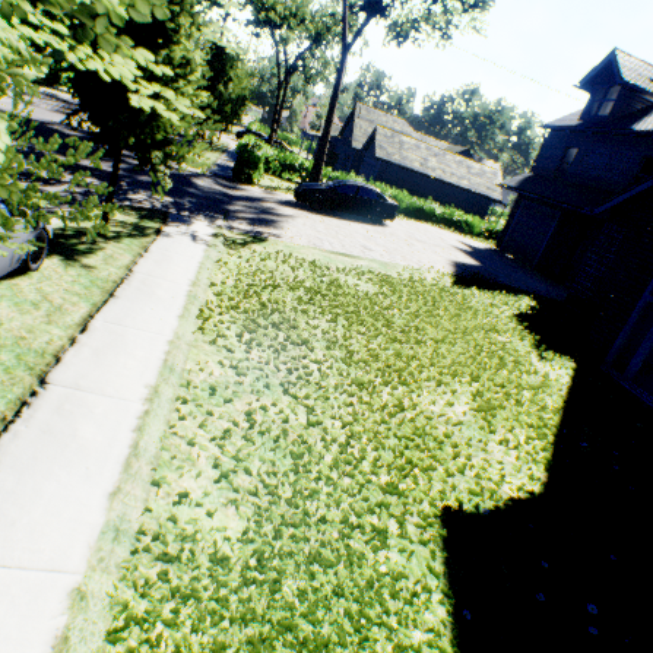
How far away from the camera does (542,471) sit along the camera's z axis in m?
6.62

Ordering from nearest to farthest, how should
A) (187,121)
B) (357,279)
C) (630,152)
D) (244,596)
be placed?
1. (244,596)
2. (187,121)
3. (357,279)
4. (630,152)

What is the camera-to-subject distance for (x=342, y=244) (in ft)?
53.4

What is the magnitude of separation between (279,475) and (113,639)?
7.64 feet

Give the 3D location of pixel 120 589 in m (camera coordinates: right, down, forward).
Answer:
(-1.60, 2.02, 3.79)

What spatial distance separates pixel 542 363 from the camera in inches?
411

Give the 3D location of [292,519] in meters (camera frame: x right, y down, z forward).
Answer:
(-0.35, 1.95, 4.96)

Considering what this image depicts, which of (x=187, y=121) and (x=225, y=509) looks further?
(x=187, y=121)

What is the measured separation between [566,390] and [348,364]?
4.55 metres

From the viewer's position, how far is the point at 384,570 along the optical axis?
466cm

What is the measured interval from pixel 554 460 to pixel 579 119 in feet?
71.7

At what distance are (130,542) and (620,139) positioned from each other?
23.3 metres

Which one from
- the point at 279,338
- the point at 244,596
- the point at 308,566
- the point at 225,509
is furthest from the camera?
the point at 279,338

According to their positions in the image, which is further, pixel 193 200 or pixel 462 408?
pixel 193 200

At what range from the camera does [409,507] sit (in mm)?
5571

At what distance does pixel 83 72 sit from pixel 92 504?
22.3ft

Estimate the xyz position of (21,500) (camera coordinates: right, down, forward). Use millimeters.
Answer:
(-2577, 1450, 4045)

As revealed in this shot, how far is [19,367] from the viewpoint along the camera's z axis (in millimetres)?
5469

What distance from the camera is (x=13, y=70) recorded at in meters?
2.62

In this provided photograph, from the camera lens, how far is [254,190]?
22468 mm

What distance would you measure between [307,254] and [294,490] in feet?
31.4

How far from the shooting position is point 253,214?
17454 millimetres
